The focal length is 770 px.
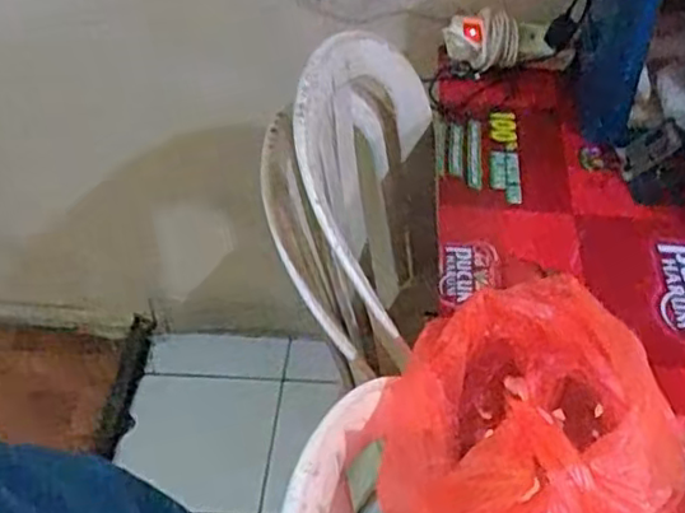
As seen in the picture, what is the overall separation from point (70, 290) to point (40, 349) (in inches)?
5.21

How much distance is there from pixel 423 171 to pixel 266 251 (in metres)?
0.631

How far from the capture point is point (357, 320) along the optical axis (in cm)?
85.5

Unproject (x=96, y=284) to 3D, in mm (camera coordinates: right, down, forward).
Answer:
(-514, 57, 1686)

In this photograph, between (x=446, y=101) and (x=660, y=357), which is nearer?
(x=660, y=357)

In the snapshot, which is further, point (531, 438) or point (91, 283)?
point (91, 283)

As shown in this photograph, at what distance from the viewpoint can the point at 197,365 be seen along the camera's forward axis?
1644 mm

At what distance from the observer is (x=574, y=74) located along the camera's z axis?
3.317ft

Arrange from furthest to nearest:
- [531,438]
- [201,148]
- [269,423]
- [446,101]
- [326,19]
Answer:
[269,423] → [201,148] → [326,19] → [446,101] → [531,438]

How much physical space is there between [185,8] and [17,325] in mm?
827

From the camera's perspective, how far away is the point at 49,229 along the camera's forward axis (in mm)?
1639

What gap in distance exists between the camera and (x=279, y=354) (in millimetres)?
1655

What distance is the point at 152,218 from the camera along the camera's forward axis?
1.562m

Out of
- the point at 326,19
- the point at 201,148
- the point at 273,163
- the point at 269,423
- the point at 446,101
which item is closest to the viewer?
the point at 273,163

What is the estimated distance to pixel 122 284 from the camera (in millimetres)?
1686

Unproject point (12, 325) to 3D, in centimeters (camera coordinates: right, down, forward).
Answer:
(-67.9, 14.1, 168.1)

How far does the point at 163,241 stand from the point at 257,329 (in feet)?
0.969

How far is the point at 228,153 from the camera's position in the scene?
1.439 meters

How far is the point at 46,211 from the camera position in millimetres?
1607

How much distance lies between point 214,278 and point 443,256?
0.914 metres

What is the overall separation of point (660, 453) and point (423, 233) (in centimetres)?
63.3

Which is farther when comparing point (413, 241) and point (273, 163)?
point (413, 241)

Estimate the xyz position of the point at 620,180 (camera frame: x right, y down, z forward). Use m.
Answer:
(0.339, -0.093, 0.911)
